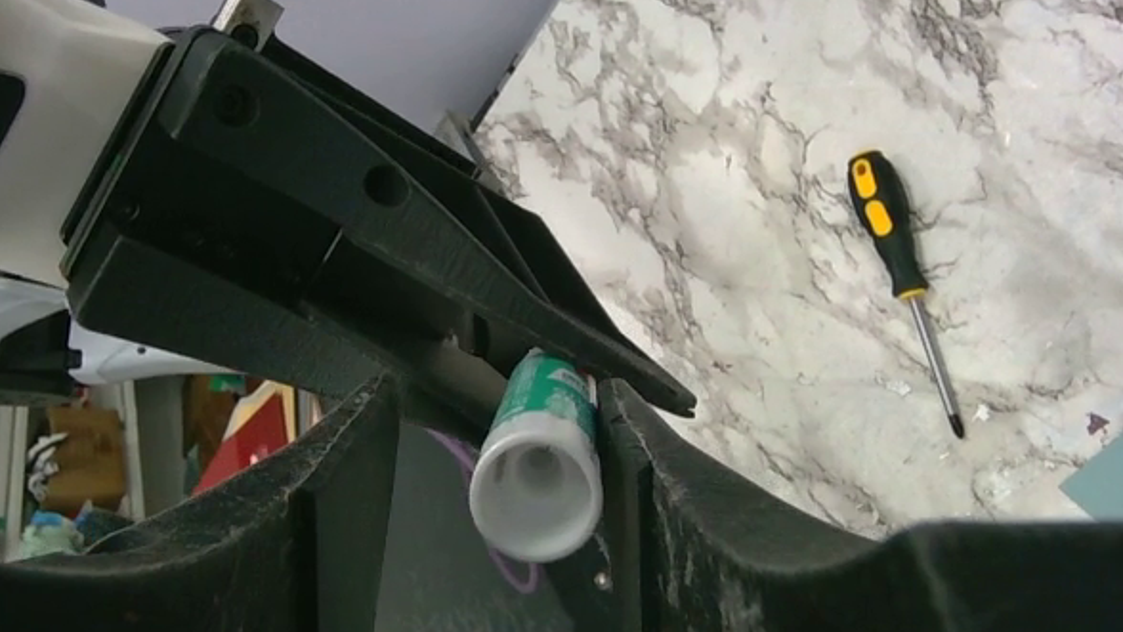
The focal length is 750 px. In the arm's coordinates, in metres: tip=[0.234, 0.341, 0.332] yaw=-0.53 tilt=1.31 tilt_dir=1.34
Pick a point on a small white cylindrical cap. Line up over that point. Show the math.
Small white cylindrical cap: at (533, 489)
Spot straight below the gripper: (521, 395)
Error right in the image ≈ 0.015 m
Error up in the image ≈ -0.020 m
Image right, in the arm's axes = (cos(yaw), sin(yaw)) = (cos(-0.53), sin(-0.53)) = (0.863, -0.506)
Image up, in the arm's axes = (-sin(yaw), cos(yaw)) = (0.506, 0.863)
Move = error right · image right + error up · image up = 0.015 · (0.863, -0.506) + (-0.020) · (0.506, 0.863) = (0.003, -0.025) m
Target = tip + move = (0.234, 0.341) + (0.003, -0.025) = (0.237, 0.316) m
Length of the move = √(0.003² + (-0.025)²) = 0.025 m
Lined up before the move (within 0.02 m)? 0.025 ≥ 0.02, so no
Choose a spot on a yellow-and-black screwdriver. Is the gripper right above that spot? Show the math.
Yellow-and-black screwdriver: at (877, 193)
Spot straight below the gripper: (521, 395)
Error right in the image ≈ -0.033 m (measured in the arm's xy plane; from this camera angle, the point appears right of the landing spot)
Error up in the image ≈ 0.139 m
Image right, in the arm's axes = (cos(yaw), sin(yaw)) = (cos(-0.53), sin(-0.53)) = (0.863, -0.506)
Image up, in the arm's axes = (-sin(yaw), cos(yaw)) = (0.506, 0.863)
Move = error right · image right + error up · image up = -0.033 · (0.863, -0.506) + 0.139 · (0.506, 0.863) = (0.042, 0.137) m
Target = tip + move = (0.234, 0.341) + (0.042, 0.137) = (0.276, 0.478) m
Length of the move = √(0.042² + 0.137²) = 0.143 m
Lined up (within 0.02 m)? 0.143 ≥ 0.02, so no
